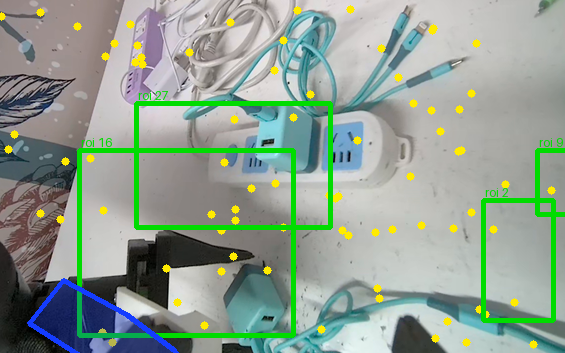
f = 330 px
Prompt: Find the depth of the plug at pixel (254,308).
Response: around 27.3 centimeters

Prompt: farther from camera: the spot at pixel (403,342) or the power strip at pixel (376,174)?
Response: the power strip at pixel (376,174)

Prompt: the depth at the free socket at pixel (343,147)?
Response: around 24.9 centimeters

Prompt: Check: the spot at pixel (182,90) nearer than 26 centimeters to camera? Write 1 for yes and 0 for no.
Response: 0

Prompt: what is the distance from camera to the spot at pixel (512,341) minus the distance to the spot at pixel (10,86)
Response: around -45.2 centimeters

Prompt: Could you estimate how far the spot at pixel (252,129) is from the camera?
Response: around 31.8 centimeters

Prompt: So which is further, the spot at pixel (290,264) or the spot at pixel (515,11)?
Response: the spot at pixel (290,264)

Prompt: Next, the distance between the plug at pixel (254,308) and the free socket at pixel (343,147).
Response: around 13.6 centimeters

